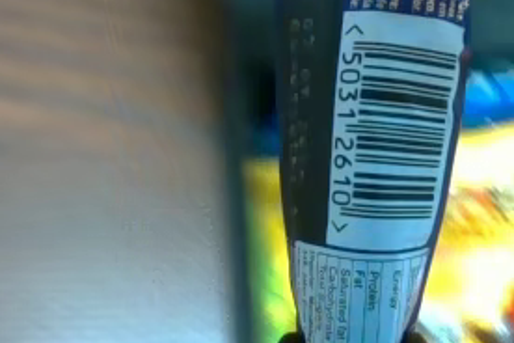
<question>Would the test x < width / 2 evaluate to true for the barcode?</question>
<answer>No</answer>
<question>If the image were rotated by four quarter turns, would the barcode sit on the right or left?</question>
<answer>Right</answer>
